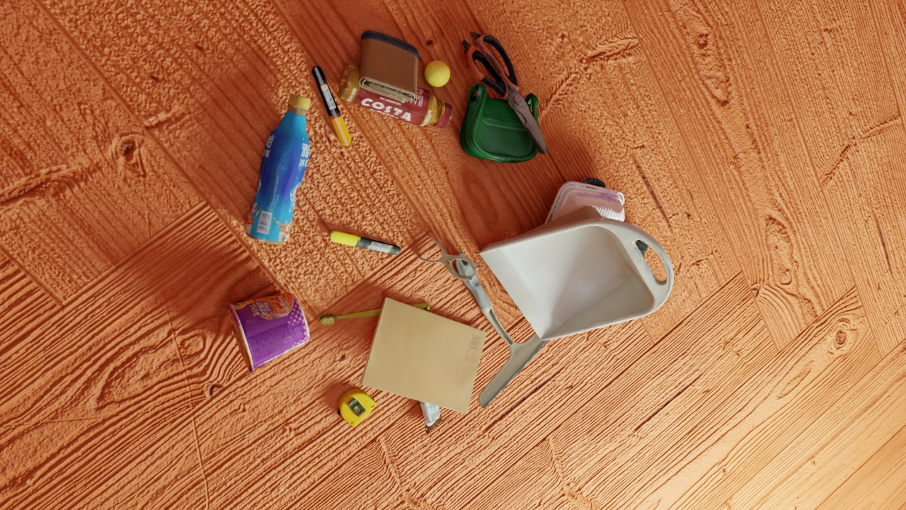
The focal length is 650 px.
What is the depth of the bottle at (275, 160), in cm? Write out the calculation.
Edges: (300, 95), (263, 242)
Actual size across the line of sight: about 22.3 cm
Size in pixels = sqrt((300 - 263)^2 + (242 - 95)^2) = 152 px
Depth = focal length * actual size / size in pixels = 650 * 22.3 / 152 = 95.4 cm
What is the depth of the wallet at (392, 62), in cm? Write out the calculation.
Edges: (388, 35), (389, 98)
Actual size across the line of sight: about 9.1 cm
Size in pixels = sqrt((389 - 388)^2 + (98 - 35)^2) = 63 px
Depth = focal length * actual size / size in pixels = 650 * 9.1 / 63 = 93.9 cm
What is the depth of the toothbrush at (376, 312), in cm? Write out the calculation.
Edges: (318, 321), (429, 304)
Actual size across the line of sight: about 18.9 cm
Size in pixels = sqrt((429 - 318)^2 + (321 - 304)^2) = 112 px
Depth = focal length * actual size / size in pixels = 650 * 18.9 / 112 = 109.7 cm
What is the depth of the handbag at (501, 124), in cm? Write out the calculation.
Edges: (462, 121), (536, 121)
Actual size across the line of sight: about 12.0 cm
Size in pixels = 536 - 462 = 74 px
Depth = focal length * actual size / size in pixels = 650 * 12.0 / 74 = 105.4 cm
